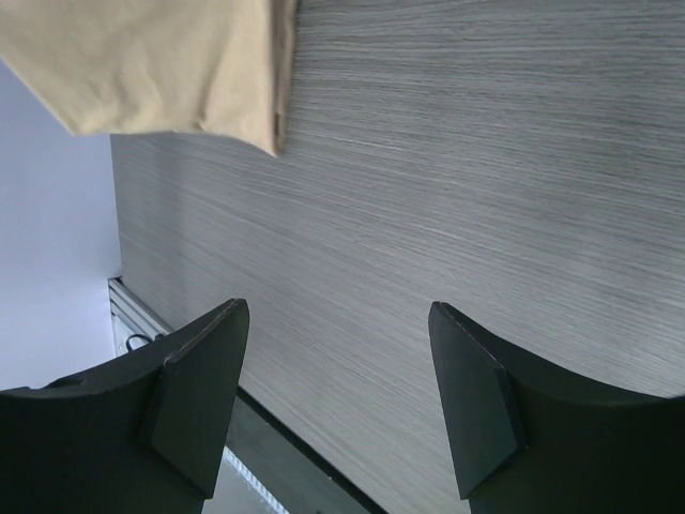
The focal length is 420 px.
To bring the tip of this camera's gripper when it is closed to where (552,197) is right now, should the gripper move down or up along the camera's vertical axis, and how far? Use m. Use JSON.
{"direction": "up", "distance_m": 0.052}

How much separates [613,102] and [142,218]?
0.625 metres

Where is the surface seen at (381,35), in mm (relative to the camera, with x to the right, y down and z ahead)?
(27, -158, 298)

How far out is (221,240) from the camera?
1.649 feet

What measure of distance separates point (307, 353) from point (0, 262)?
22.77 inches

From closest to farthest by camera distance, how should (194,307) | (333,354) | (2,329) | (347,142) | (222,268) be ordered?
(347,142) → (333,354) → (222,268) → (194,307) → (2,329)

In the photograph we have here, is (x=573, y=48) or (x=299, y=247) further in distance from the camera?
(x=299, y=247)

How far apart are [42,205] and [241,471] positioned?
532mm

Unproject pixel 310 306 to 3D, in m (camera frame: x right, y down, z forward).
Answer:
(-0.033, 0.049, 0.413)

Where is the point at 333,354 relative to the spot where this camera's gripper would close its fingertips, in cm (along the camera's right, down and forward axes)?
(-0.8, 7.7, 25.6)

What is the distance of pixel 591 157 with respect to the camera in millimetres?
226

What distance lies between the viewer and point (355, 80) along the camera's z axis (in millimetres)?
321

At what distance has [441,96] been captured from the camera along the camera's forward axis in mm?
277

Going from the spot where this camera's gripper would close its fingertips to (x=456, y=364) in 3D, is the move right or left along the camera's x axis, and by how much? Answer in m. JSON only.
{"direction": "right", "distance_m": 0.033}

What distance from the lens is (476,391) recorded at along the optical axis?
0.096 m

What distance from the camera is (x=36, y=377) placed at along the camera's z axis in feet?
2.540

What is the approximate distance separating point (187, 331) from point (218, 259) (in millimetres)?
423

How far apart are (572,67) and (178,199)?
0.478 m

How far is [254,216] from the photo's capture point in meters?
0.447

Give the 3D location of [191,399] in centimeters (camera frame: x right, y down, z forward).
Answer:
(-3.4, 3.2, 9.4)

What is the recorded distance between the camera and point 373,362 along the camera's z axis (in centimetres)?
37.1

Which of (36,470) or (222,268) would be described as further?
(222,268)

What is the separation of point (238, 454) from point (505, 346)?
1.885 feet

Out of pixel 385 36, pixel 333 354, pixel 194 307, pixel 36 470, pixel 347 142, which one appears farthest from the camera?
pixel 194 307

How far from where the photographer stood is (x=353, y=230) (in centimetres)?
35.5

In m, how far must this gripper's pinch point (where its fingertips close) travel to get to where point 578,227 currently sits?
0.166

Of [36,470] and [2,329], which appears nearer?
[36,470]
